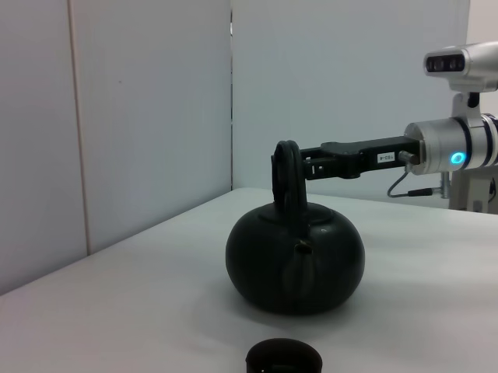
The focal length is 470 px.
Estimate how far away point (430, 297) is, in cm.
47.2
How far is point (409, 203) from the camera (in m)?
0.824
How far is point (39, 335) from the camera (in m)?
0.410
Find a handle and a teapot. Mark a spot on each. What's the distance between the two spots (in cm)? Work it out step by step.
Handle: pixel (287, 176), depth: about 41.7 cm
Teapot: pixel (296, 260), depth: about 40.2 cm
Gap in the image plane: about 7.3 cm
Depth gap = 41.7 - 40.2 = 1.5 cm
Straight-line distance = sqrt(gap in the image plane^2 + depth gap^2) = sqrt(7.3^2 + 1.5^2) = 7.5 cm
